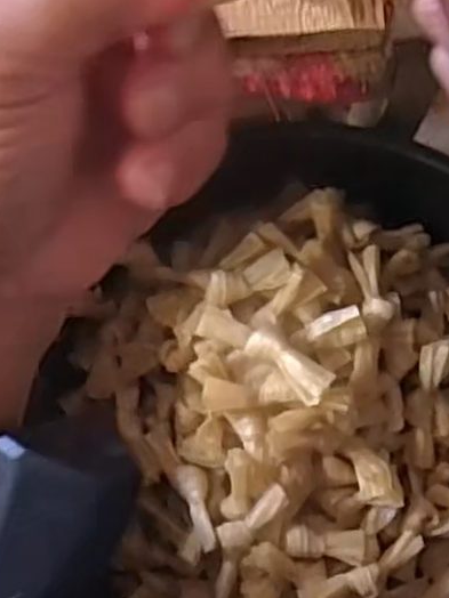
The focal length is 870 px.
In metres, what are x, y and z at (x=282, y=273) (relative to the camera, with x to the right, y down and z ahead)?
(0.031, -0.013, 0.457)

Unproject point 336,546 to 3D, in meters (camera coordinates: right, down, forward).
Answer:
(0.059, 0.131, 0.454)

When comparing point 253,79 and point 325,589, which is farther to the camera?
point 325,589

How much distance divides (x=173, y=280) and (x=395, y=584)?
8.34 inches

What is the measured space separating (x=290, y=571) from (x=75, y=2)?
0.346 m

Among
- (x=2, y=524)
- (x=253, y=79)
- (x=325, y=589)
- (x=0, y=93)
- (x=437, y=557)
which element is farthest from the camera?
(x=437, y=557)

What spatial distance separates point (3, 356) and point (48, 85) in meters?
0.078

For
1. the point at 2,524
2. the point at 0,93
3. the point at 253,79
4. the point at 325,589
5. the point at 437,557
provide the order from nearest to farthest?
the point at 0,93 → the point at 2,524 → the point at 253,79 → the point at 325,589 → the point at 437,557

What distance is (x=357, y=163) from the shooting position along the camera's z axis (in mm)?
526

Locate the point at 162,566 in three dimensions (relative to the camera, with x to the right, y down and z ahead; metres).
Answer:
(-0.037, 0.160, 0.518)

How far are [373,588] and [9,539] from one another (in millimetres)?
277

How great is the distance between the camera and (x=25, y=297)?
22.2cm

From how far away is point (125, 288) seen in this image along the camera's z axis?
50.8cm

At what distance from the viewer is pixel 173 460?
47.1 cm

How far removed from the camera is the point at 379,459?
0.460 metres

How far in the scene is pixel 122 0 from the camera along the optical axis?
175 mm

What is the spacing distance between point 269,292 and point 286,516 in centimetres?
11.9

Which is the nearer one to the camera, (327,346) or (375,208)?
(327,346)

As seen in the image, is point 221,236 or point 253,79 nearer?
point 253,79

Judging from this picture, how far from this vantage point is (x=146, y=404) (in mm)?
507

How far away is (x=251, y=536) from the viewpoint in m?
0.445

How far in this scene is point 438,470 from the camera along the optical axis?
489mm

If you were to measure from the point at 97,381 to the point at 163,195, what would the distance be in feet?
1.033
